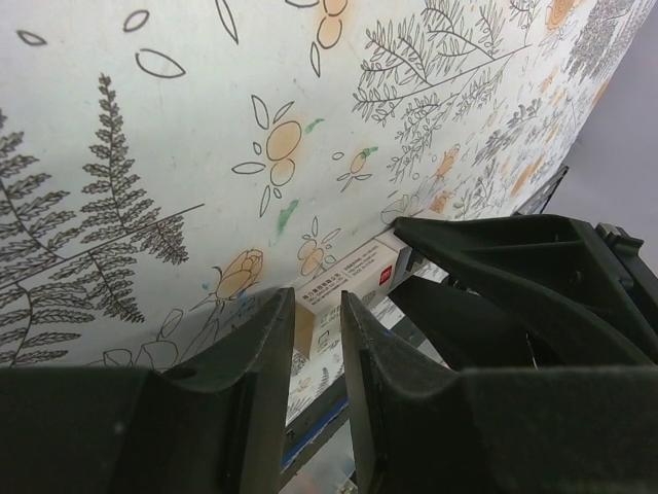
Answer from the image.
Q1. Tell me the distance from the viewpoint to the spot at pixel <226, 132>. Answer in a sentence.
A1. The spot at pixel <226, 132> lies at roughly 9.3 cm from the camera.

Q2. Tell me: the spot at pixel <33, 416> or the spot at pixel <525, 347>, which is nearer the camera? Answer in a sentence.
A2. Between the spot at pixel <33, 416> and the spot at pixel <525, 347>, the one that comes first in depth is the spot at pixel <33, 416>.

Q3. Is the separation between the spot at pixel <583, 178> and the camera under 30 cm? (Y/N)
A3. N

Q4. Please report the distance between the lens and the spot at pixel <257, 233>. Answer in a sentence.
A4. The camera sees the spot at pixel <257, 233> at a depth of 12.2 cm.

